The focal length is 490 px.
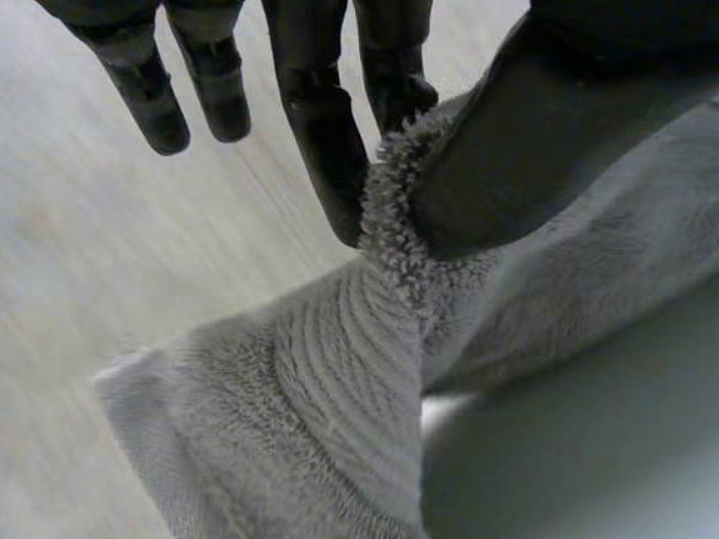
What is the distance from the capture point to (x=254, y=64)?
67.9cm

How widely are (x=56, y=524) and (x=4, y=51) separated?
0.514 meters

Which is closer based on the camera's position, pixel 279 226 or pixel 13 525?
pixel 13 525

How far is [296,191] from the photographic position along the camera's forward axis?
67.3cm

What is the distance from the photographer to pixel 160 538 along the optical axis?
541mm

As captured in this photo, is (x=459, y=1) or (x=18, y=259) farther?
(x=459, y=1)

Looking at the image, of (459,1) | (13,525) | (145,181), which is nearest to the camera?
(13,525)

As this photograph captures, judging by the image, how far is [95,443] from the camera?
0.532 m

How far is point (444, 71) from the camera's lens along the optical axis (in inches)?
31.92

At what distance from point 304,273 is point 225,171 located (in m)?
0.164

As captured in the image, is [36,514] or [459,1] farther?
[459,1]

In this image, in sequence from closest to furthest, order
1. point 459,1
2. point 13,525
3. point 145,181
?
point 13,525, point 145,181, point 459,1

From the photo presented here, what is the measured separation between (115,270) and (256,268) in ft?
0.530

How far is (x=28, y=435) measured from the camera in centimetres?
51.0

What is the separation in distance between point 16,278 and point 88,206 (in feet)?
0.344

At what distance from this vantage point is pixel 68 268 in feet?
1.804

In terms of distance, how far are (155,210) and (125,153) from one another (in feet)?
0.250

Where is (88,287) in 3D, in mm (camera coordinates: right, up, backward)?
(-302, -20, -554)

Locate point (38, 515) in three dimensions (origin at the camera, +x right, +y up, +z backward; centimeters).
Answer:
(-32.7, -25.2, -50.2)

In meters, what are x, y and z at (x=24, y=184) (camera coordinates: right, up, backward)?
(-0.366, 0.093, -0.547)

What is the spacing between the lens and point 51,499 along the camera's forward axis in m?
0.509

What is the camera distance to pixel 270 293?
636 millimetres

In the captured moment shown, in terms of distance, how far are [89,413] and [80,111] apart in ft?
1.127
